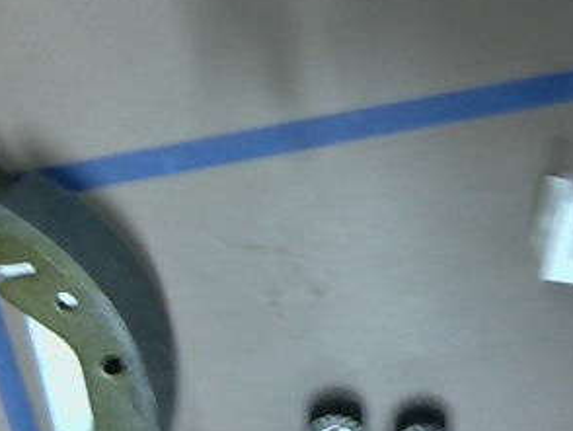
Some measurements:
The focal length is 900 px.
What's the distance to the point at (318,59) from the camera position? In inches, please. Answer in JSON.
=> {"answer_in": 11}
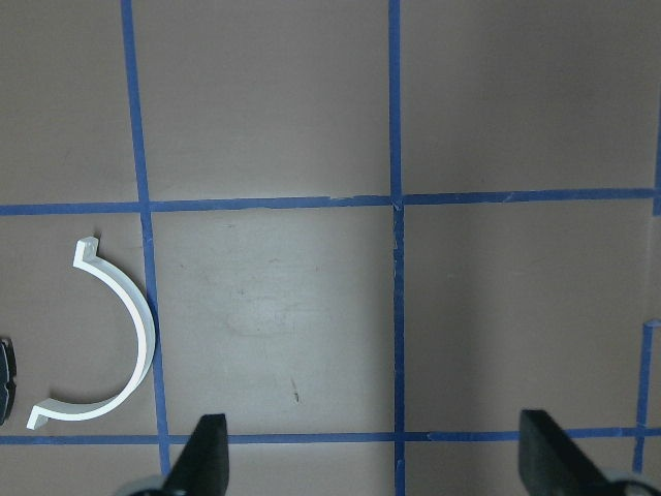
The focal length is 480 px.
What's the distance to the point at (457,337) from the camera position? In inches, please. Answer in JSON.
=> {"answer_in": 18}
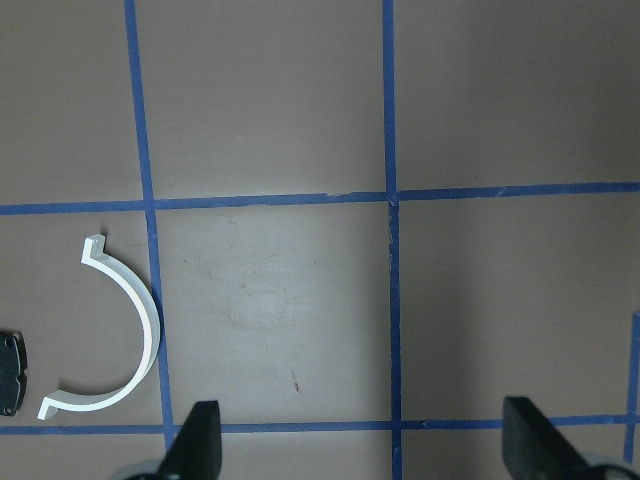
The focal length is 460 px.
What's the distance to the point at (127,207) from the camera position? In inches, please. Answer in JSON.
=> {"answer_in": 18}
